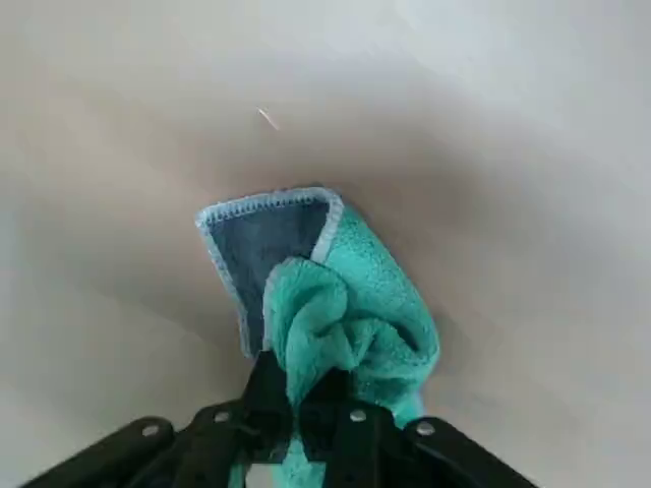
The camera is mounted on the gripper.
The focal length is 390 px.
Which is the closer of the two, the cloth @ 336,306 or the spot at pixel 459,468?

The spot at pixel 459,468.

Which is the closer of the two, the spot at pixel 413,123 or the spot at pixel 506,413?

The spot at pixel 413,123.

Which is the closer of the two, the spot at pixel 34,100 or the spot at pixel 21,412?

The spot at pixel 34,100.

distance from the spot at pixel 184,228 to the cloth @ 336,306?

Approximately 7.3 cm.

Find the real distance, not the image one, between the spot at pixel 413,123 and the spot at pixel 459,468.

Approximately 10.3 cm.

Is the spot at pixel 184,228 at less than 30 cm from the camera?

Yes.

